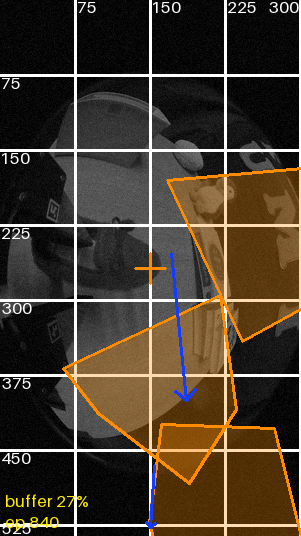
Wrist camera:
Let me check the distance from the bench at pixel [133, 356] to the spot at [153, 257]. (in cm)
18.5 centimeters.
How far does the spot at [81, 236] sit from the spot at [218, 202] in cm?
53.0 centimeters.
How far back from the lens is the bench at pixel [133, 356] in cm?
22.2 centimeters.
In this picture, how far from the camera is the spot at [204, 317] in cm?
32.9 centimeters.
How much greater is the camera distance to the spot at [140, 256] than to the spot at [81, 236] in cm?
7.8 centimeters.
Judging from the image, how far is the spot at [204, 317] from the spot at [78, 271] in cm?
35.5 centimeters.
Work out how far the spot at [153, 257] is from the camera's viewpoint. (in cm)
21.7 centimeters.
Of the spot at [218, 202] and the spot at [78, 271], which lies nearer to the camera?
The spot at [78, 271].
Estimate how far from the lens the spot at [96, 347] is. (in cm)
18.5 centimeters.
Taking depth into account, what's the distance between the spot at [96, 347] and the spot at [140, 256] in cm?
16.8 centimeters.
